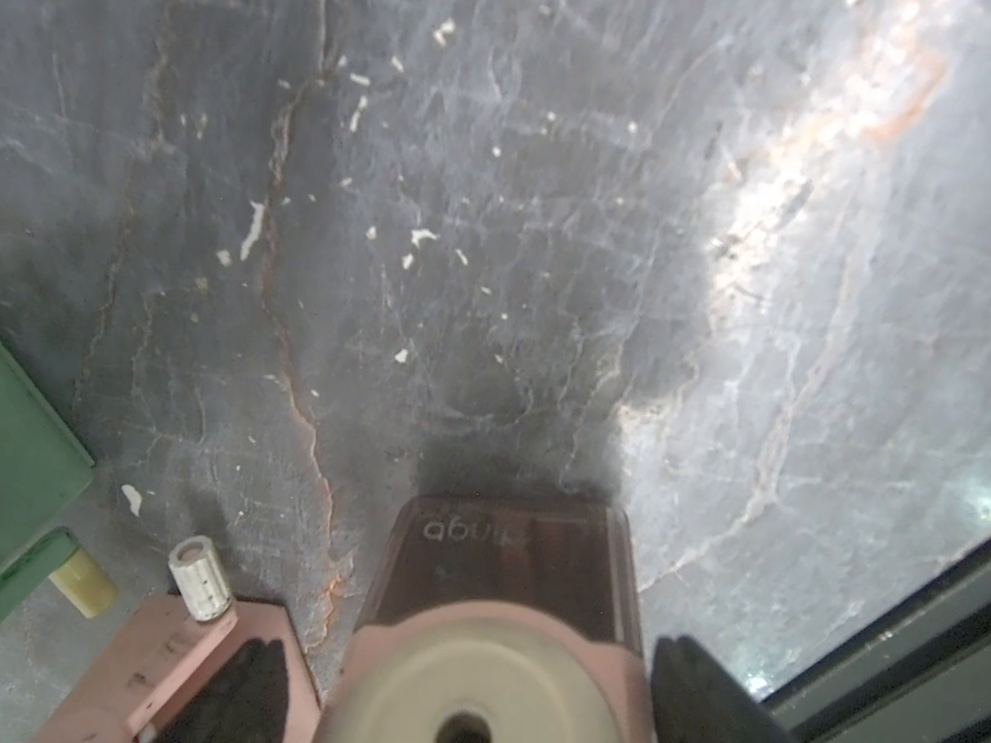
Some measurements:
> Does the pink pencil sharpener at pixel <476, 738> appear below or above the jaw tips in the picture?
below
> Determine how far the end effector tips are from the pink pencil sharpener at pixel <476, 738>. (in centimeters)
about 1.2 centimeters
